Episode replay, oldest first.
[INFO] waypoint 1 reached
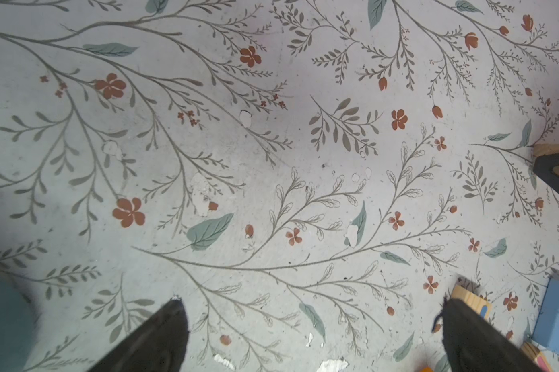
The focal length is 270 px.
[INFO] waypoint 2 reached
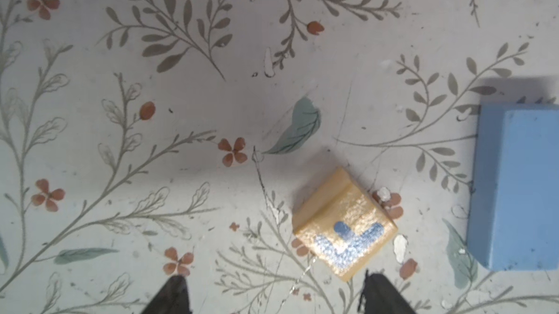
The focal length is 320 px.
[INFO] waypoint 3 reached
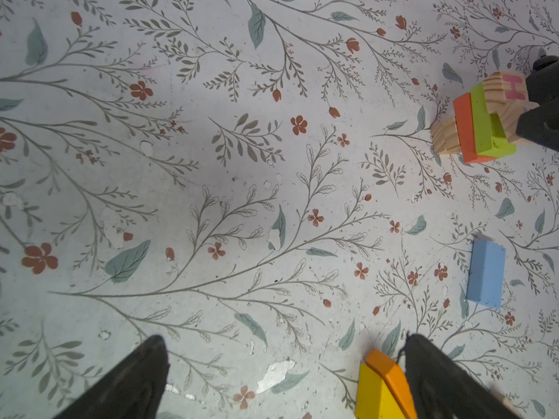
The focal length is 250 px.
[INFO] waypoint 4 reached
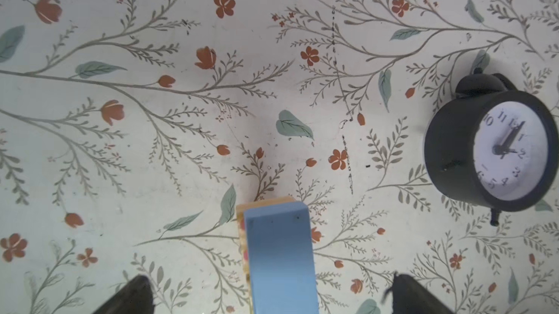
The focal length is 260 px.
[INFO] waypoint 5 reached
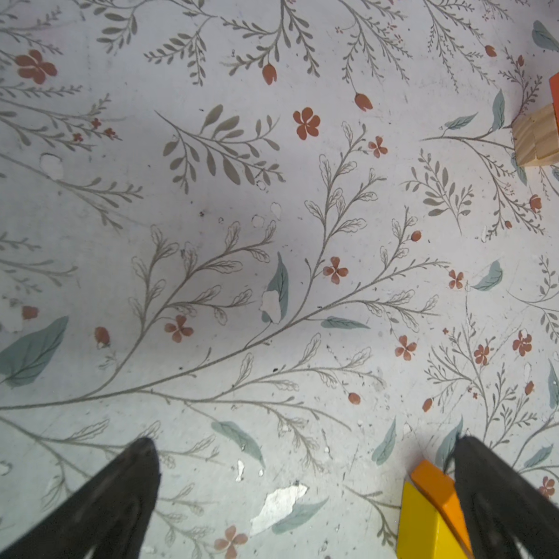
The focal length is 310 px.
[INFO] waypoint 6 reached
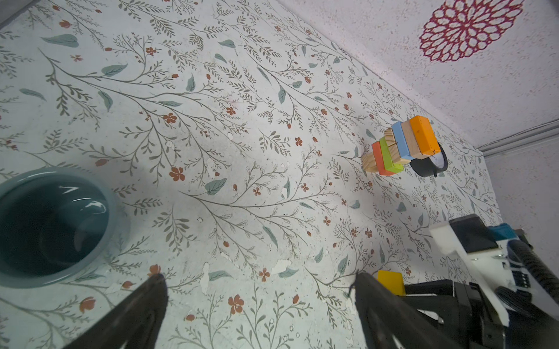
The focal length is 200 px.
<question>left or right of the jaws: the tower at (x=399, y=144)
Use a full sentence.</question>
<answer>Horizontally, the tower at (x=399, y=144) is offset from the gripper to the right.</answer>
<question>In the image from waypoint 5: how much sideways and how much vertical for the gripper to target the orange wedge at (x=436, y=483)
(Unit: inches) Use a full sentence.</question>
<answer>For a straight-on approach to the orange wedge at (x=436, y=483), shift the end effector 2.8 inches to the right and 3.4 inches down.</answer>
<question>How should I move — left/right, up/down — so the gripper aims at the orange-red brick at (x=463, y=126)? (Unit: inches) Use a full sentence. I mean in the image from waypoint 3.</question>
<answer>To line the gripper up with the orange-red brick at (x=463, y=126), it should move 6.6 inches to the right and 1.7 inches up.</answer>
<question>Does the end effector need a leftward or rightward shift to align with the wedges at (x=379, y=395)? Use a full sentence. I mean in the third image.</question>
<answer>To line up with the wedges at (x=379, y=395), the gripper must shift right.</answer>
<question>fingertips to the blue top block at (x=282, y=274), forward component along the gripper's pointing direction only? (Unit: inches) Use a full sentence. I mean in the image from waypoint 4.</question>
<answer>Looking down the gripper's axis, the fingertips are behind the blue top block at (x=282, y=274) by 0.5 inches.</answer>
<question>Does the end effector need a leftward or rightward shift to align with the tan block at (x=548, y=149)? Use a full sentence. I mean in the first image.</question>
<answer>To grasp the tan block at (x=548, y=149), the jaws have to slide right.</answer>
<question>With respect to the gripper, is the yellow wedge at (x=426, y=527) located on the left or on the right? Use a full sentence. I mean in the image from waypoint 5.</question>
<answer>Relative to my fingers, the yellow wedge at (x=426, y=527) is on my right.</answer>
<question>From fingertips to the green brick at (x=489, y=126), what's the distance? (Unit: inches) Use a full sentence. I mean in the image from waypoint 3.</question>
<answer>The straight-line distance between the gripper tips and the green brick at (x=489, y=126) is 9.5 inches.</answer>
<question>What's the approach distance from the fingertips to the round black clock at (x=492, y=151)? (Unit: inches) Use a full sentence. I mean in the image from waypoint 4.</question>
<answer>Projected onto the approach axis, the distance from the fingertips to the round black clock at (x=492, y=151) comes to 4.5 inches.</answer>
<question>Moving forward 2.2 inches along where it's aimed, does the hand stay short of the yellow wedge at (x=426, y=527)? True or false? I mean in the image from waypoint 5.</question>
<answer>False.</answer>
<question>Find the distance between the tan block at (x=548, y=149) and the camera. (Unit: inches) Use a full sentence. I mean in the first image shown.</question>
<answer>Along the camera's viewing axis, the tan block at (x=548, y=149) is 10.1 inches out.</answer>
